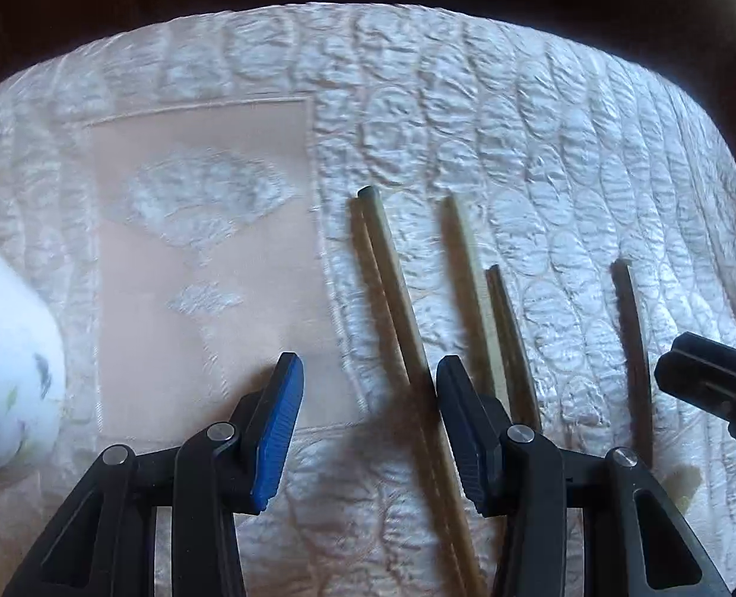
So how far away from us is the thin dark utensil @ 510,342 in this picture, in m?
0.144m.
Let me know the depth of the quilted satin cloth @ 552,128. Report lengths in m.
0.163m.
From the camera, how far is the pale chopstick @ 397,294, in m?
0.140m.
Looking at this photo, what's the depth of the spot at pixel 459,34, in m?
0.141m.
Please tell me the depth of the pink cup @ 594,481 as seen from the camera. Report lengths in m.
I can't tell, because I don't see any pink cup.
